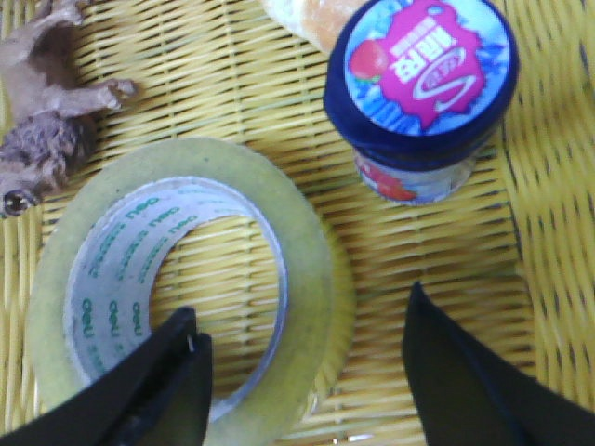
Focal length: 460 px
the brown toy animal at <46, 122> observed depth: 20.5 cm
the yellow basket at <548, 233> left or right of hand: right
the dark-blue-capped jar at <423, 84> sideways distance from gripper: 3.0 cm right
the dark-blue-capped jar at <423, 84> forward distance from tips along the tool axis: 2.3 cm
fingertip distance (the tape at <187, 289>): 10.4 cm
lateral correction for the brown toy animal at <46, 122>: left
the yellow basket at <548, 233> approach depth from the fingertips: 5.3 cm
